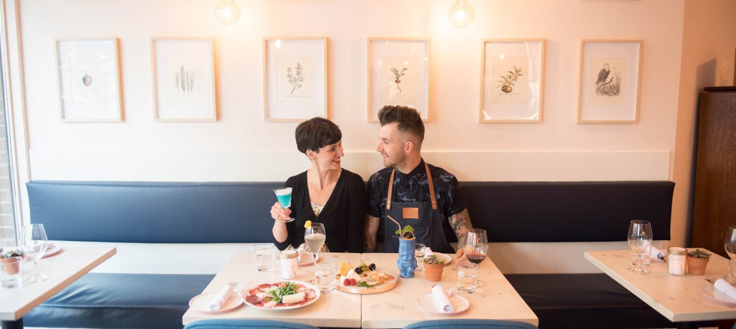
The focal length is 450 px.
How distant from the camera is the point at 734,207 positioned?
3.26 metres

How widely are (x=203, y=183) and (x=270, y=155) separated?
0.53m

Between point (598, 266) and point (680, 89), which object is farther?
point (680, 89)

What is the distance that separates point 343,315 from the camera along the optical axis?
1840 mm

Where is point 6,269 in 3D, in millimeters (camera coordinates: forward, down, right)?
(2164, 506, -1743)

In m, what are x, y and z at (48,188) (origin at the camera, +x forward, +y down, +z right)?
(3.28, 0.17, -2.34)

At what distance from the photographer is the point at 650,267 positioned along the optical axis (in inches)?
94.7

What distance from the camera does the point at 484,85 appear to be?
3338mm

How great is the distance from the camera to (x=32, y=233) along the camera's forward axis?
2.37 m

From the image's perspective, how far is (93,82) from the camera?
3379mm

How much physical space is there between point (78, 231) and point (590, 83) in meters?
3.95

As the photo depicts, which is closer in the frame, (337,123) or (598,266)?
(598,266)

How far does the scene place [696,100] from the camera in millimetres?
3564

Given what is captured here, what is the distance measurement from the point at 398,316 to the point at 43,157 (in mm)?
3133

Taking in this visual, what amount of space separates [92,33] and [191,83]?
82cm

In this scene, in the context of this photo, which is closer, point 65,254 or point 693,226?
point 65,254

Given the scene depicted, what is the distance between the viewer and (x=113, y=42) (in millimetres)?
3328

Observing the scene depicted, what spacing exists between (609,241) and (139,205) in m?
3.49

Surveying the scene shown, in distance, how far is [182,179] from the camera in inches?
135

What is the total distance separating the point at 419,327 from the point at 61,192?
303 cm

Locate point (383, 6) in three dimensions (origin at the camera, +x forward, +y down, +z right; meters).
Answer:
(3.29, -1.15, 0.12)
